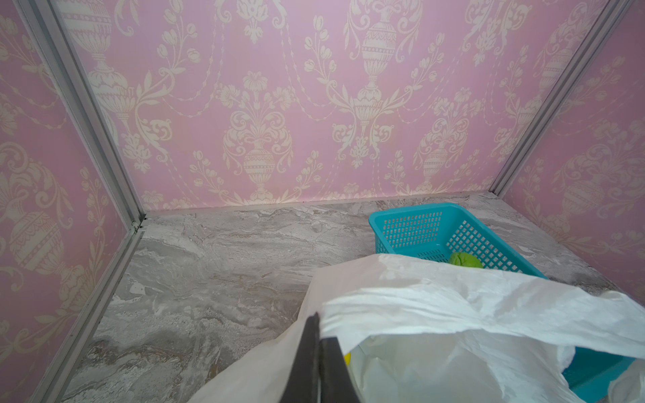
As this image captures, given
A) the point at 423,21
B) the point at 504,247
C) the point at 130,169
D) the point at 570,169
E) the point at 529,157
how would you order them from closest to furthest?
the point at 504,247 → the point at 423,21 → the point at 130,169 → the point at 570,169 → the point at 529,157

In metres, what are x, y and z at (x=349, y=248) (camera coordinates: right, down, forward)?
(0.073, 0.117, 0.558)

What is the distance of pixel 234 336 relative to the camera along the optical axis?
381mm

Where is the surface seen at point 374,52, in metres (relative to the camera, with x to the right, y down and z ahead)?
(0.126, -0.312, 0.520)

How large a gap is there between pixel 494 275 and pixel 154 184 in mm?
691

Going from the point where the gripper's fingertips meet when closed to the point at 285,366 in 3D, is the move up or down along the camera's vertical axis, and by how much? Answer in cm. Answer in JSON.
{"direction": "down", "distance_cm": 3.8}

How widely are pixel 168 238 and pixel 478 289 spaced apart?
593 mm

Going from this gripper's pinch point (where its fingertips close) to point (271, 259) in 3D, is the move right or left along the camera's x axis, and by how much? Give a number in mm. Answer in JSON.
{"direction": "left", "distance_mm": 108}

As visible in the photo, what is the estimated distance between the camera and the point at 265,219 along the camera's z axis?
60.8 centimetres

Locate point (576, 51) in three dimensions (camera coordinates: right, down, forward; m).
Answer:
(0.713, -0.380, 0.627)

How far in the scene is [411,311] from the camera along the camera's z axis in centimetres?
11.2

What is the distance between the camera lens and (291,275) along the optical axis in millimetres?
483

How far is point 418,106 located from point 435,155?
0.599 feet

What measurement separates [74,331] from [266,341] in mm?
339

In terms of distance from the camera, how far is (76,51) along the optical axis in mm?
410

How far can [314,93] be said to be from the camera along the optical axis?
1.772 ft

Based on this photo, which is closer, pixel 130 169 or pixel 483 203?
pixel 130 169

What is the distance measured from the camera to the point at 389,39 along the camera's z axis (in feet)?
1.678

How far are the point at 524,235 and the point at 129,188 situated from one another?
1082 millimetres

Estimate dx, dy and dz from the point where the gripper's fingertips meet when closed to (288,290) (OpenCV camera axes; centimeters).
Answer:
(-6.4, 12.4, 36.1)

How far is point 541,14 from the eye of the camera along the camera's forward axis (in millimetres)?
555

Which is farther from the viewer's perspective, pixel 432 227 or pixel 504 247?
pixel 432 227

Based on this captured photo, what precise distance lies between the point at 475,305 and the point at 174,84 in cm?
58.9

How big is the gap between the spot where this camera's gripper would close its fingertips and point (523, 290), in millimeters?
131

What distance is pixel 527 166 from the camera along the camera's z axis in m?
0.786

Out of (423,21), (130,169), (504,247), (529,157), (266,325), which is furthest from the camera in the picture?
(529,157)

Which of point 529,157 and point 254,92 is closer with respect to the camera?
point 254,92
